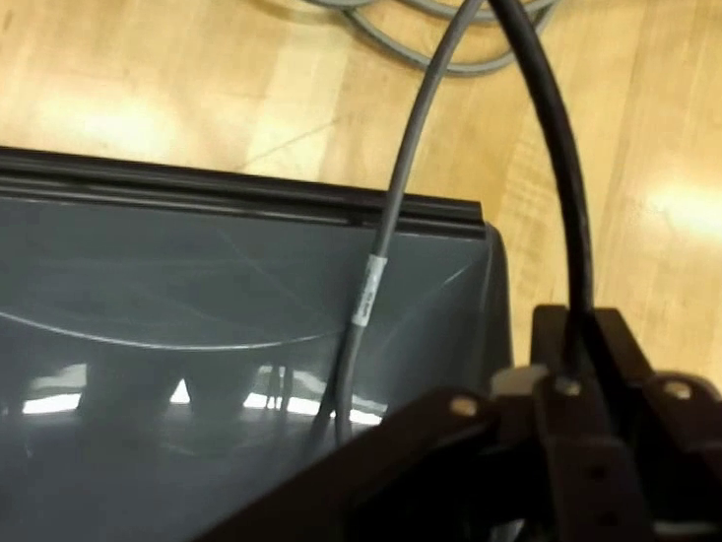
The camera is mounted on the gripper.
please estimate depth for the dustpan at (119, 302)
254 millimeters
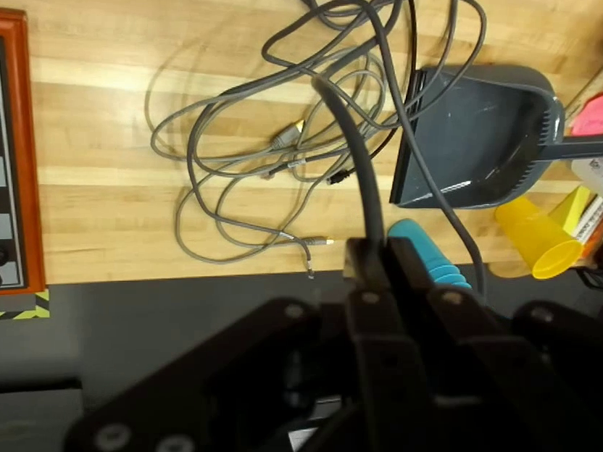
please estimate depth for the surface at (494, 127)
755 millimeters
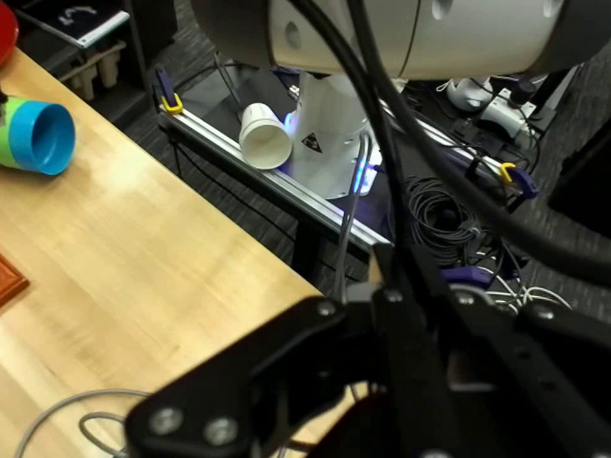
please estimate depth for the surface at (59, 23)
1378 millimeters
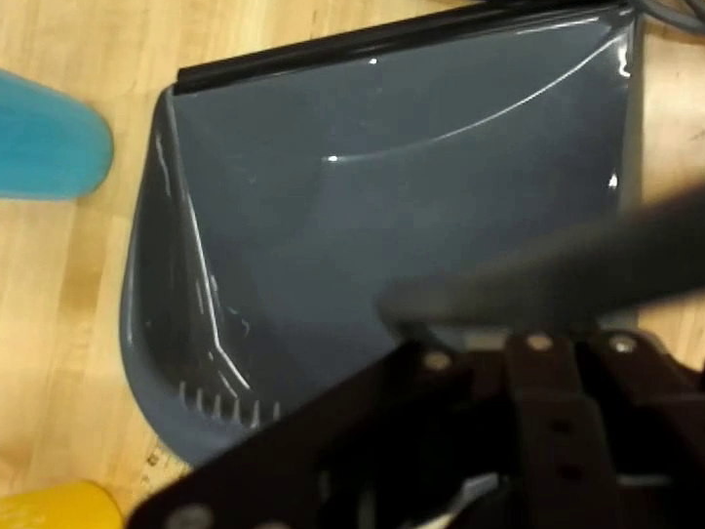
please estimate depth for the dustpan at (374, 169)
330 millimeters
